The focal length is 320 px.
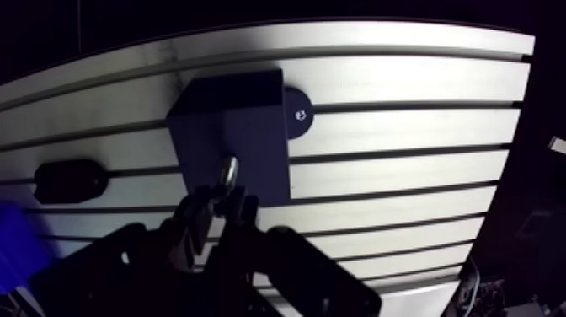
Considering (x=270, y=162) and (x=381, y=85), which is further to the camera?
(x=381, y=85)

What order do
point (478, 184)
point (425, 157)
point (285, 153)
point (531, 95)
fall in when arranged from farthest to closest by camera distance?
point (531, 95) → point (478, 184) → point (425, 157) → point (285, 153)

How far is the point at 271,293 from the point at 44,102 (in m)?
0.367

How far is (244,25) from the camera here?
23.0 cm

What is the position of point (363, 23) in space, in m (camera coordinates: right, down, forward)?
(0.064, -0.111, 0.225)

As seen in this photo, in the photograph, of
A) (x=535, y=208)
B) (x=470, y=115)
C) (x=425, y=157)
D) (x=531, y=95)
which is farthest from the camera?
(x=535, y=208)

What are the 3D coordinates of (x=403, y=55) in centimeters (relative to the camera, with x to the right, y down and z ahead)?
(10.2, -9.2, 24.0)

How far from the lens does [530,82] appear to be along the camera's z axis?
1.209m

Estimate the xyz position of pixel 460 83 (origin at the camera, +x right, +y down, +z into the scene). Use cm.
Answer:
(16.1, -7.5, 24.9)

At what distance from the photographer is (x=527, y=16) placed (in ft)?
3.360

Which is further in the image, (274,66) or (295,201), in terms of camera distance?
(295,201)

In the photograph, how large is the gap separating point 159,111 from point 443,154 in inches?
10.77

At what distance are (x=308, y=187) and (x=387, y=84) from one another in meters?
0.124

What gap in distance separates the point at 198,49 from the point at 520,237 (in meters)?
2.559

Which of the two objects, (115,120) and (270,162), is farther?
(115,120)

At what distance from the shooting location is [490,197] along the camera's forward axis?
1.080 feet

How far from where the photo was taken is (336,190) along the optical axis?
0.317 m

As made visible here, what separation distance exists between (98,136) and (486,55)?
378mm

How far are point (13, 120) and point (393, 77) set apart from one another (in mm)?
389

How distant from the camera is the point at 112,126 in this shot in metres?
0.283

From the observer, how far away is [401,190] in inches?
12.87

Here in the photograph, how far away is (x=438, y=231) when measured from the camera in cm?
35.8

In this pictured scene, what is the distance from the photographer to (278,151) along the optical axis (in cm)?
20.9
